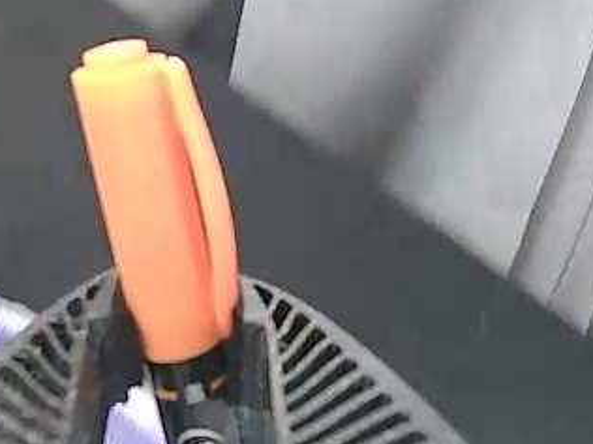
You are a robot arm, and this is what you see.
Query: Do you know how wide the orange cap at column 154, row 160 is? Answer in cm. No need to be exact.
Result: 2 centimeters
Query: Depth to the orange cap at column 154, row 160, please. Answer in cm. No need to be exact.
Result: 12 centimeters
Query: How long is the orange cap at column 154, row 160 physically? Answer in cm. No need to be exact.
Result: 5 centimeters
